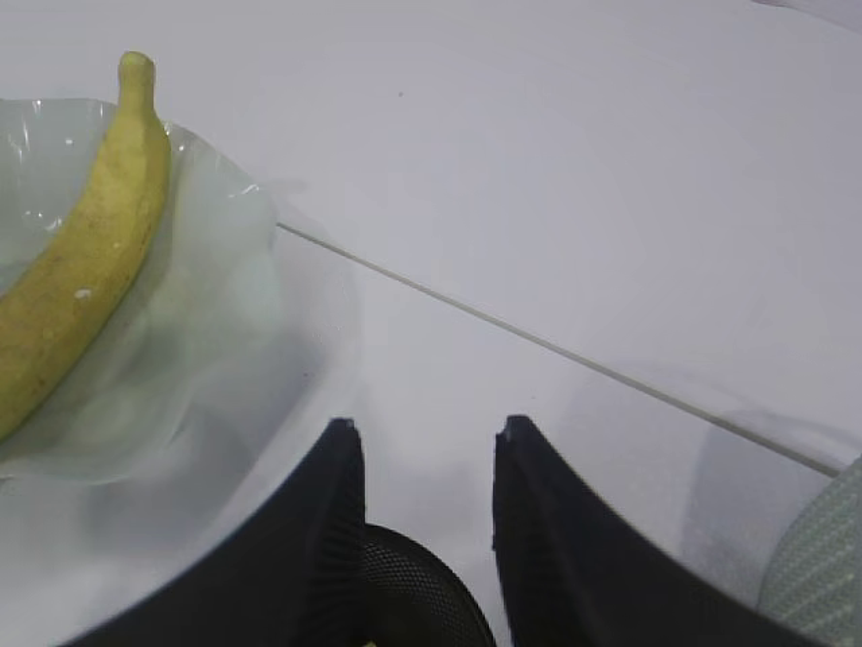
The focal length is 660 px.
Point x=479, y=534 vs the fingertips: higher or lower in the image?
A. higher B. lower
B
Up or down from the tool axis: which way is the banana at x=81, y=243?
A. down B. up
A
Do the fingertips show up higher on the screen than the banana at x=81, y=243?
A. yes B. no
B
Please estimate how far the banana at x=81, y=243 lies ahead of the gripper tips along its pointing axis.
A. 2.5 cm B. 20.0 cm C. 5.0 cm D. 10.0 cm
B
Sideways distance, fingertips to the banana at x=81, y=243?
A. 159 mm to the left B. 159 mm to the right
A
